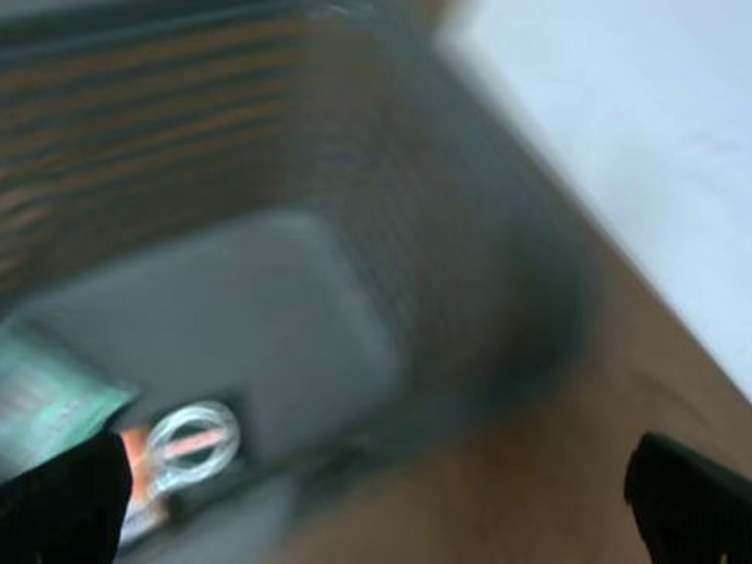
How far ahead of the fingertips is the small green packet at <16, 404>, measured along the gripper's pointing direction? 22.8 centimetres.
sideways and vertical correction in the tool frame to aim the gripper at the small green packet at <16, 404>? Left 27.0 centimetres, down 17.6 centimetres.
